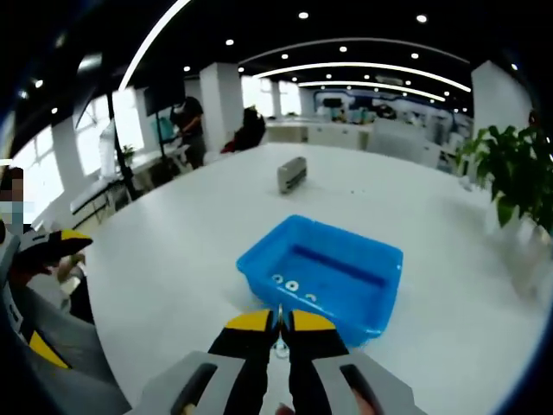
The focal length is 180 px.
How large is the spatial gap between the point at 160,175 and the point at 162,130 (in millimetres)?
1053

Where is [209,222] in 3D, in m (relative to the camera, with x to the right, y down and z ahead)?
(-0.147, 0.002, 0.374)

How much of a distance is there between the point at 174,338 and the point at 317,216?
0.323 m

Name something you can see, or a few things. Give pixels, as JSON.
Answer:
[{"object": "tweezers", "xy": [280, 333]}]

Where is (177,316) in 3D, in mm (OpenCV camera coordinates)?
(-132, 124, 190)

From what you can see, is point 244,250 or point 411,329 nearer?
point 411,329

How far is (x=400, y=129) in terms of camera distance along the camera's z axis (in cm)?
105.0

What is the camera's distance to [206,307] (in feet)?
0.676

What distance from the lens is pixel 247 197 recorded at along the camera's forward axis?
46.0 centimetres

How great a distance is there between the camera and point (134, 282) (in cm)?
23.5

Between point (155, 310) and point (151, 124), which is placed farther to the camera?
point (151, 124)

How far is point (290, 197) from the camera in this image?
1.447 ft

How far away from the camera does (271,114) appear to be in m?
4.795

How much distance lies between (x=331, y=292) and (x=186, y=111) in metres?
2.331

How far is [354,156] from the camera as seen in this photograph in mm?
749

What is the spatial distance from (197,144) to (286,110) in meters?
4.077

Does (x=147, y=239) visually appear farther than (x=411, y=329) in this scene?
Yes

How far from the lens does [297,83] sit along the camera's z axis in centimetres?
462.9
